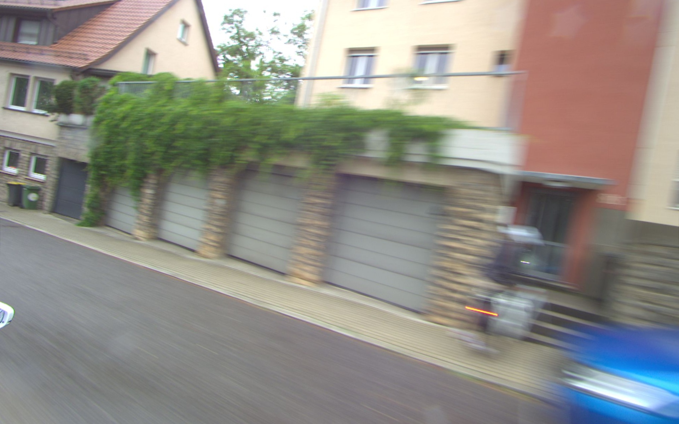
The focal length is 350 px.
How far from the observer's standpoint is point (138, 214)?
10.1 metres

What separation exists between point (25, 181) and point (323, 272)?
49.4ft

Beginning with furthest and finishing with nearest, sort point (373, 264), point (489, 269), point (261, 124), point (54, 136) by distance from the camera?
point (54, 136)
point (261, 124)
point (373, 264)
point (489, 269)

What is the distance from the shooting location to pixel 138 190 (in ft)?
32.9

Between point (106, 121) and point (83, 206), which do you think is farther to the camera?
point (83, 206)

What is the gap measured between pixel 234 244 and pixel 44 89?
13218mm

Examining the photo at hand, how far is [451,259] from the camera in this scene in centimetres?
556

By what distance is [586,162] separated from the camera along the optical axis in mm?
8134

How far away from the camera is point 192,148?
8492mm

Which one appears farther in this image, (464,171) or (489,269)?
(464,171)

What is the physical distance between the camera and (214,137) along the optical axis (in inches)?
324

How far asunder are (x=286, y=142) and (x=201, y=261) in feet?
11.2

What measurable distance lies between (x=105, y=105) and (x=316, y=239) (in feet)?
28.0

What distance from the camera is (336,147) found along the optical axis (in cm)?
648

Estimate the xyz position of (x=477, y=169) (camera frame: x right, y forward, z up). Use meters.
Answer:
(2.13, 5.45, 0.78)

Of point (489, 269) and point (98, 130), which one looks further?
point (98, 130)

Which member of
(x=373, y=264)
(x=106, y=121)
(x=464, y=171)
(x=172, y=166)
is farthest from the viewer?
(x=106, y=121)

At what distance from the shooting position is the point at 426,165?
5.69 metres

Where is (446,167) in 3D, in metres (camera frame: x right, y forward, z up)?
(1.74, 5.75, 0.85)

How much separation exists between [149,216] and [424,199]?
7.78 m

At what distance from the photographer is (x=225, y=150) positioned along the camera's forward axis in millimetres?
8040

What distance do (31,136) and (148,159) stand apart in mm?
8859

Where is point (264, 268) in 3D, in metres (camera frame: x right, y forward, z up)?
(-1.74, 7.93, -1.02)
